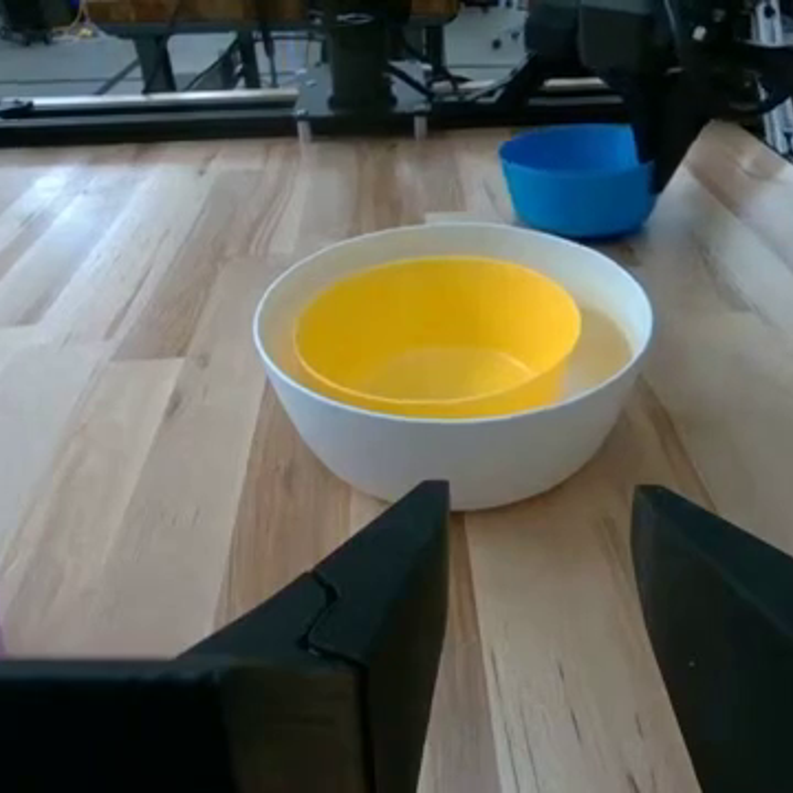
Is the yellow bowl at 439,331 located at a straight-line distance greater than 40 centimeters from the gripper's fingertips? Write 1 for yes and 0 for no.
Answer: 0
Where the white bowl at 472,457 currently is, that's where the yellow bowl at 439,331 should go; what's the move in the camera's left/right, up/down and forward/back directions?
Answer: Right: 1.8 centimeters / down: 5.5 centimeters / back: 11.0 centimeters.
